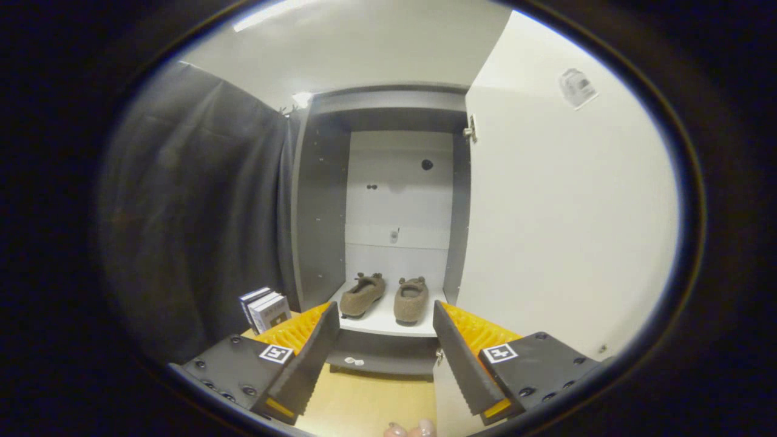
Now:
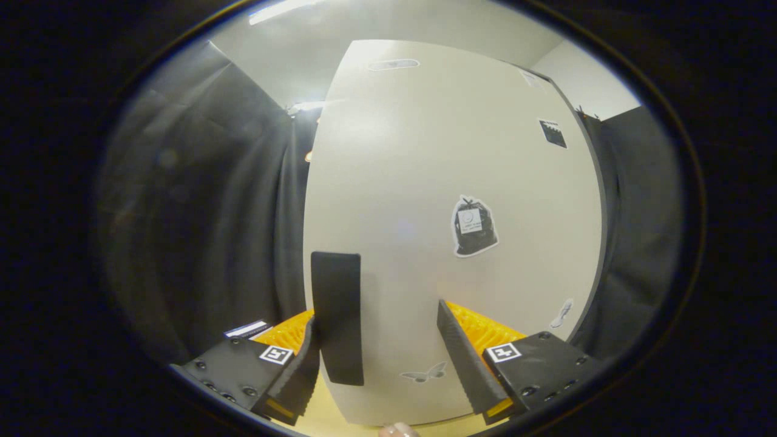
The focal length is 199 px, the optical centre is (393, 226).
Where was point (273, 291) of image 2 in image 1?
[275, 263]
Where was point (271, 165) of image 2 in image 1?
[272, 161]
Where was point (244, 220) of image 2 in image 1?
[252, 208]
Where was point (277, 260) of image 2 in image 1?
[278, 238]
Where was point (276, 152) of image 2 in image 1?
[275, 149]
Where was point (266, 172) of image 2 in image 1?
[267, 168]
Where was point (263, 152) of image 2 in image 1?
[263, 152]
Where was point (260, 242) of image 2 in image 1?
[265, 225]
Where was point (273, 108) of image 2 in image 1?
[269, 112]
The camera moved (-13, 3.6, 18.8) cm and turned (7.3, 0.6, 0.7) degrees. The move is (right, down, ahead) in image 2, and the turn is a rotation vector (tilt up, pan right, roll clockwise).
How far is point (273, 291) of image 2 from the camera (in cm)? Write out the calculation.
In image 1: (275, 263)
Lens distortion: too large to triangulate
Estimated depth ~ 68.9 cm
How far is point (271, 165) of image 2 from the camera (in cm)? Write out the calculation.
In image 1: (272, 161)
Lens distortion: too large to triangulate
Estimated depth ~ 73.3 cm
